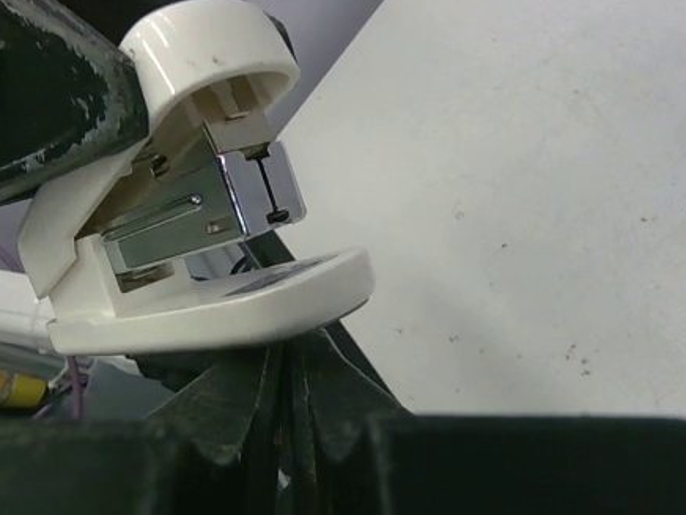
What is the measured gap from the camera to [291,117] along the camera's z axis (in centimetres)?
76.5

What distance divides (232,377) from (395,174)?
0.50 m

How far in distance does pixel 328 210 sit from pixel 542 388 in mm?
286

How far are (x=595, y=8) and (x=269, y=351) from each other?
49.9cm

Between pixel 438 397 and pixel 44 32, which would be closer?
pixel 44 32

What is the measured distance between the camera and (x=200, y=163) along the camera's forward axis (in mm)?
112

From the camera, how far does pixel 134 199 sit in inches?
4.86

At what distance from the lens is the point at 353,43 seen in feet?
2.31

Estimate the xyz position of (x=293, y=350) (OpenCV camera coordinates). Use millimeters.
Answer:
(-9, 17, 113)

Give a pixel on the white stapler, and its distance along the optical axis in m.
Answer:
(222, 317), 0.109 m

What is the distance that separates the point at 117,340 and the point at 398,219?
444 millimetres

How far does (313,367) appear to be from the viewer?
10.2cm

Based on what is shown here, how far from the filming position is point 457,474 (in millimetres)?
33

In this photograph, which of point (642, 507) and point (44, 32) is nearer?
point (642, 507)

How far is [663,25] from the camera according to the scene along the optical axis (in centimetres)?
46.3

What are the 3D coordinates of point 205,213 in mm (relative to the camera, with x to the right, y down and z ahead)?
(-26, -8, 117)

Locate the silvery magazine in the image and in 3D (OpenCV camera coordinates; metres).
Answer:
(199, 216), at (-0.028, -0.008, 0.118)

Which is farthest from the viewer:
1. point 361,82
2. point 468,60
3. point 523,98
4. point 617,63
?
point 361,82

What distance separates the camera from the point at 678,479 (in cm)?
3.3
